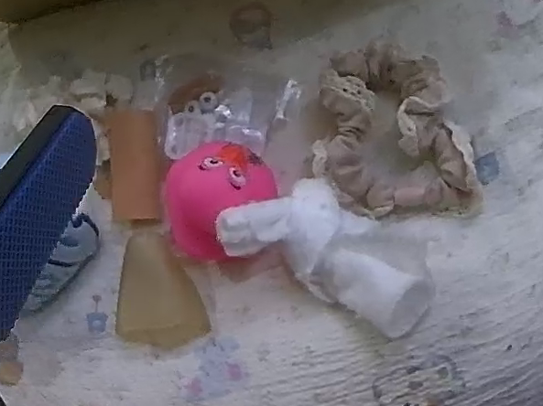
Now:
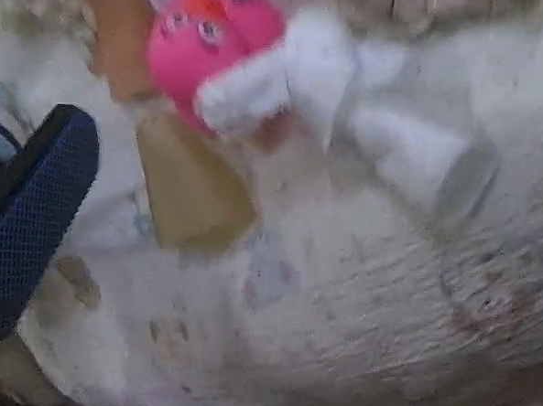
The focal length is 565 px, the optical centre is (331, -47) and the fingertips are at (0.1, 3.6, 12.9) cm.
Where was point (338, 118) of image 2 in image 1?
[324, 253]
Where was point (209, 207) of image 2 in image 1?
[173, 311]
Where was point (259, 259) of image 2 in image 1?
[209, 361]
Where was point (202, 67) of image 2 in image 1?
[227, 198]
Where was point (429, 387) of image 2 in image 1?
out of view
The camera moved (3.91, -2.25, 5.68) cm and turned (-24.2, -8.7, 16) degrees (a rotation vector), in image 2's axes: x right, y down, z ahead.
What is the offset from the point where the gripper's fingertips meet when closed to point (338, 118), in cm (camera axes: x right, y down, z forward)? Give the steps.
Match in image 1: (324, 253)
Lens distortion: too large to triangulate
Depth by eye ~ 12.9 cm
Right of the camera = (x - centre x) * depth / focal length = (338 - 331) * 12.9 / 565 = 0.2 cm
Down from the camera = (y - centre y) * depth / focal length = (118 - (-47)) * 12.9 / 565 = 3.8 cm
Offset = (right, down, depth) - fingertips = (0.2, 3.8, 12.9) - (0.1, 3.6, 12.9) = (0.1, 0.2, 0.0) cm
Between the fingers? yes
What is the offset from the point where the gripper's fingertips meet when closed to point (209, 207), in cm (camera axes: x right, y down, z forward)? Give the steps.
Match in image 1: (173, 311)
Lens distortion: too large to triangulate
Depth by eye ~ 16.6 cm
Right of the camera ~ -3.9 cm
Down from the camera ~ 8.2 cm
Offset = (right, down, depth) - fingertips = (-3.9, 8.2, 16.6) - (0.1, 3.6, 12.9) = (-4.0, 4.6, 3.7) cm
Between the fingers? no
